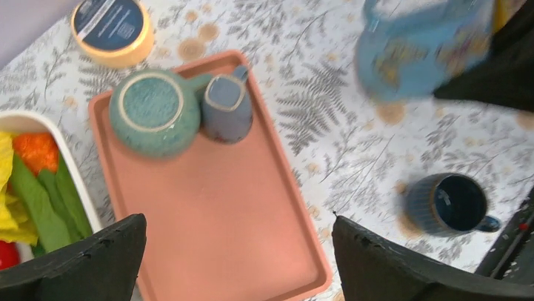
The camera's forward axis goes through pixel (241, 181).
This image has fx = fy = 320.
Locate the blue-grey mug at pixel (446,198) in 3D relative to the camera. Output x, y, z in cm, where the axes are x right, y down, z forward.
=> [29.4, 2.4, 45.3]
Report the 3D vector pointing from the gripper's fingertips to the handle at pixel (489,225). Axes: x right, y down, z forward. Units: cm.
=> [31.9, 3.8, 25.2]
